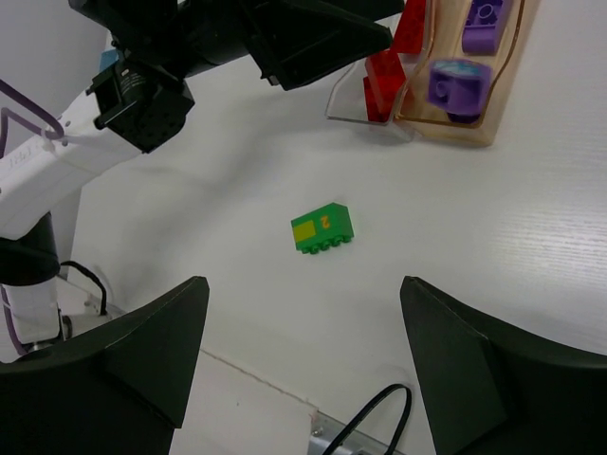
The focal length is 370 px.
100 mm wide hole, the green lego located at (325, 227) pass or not yes
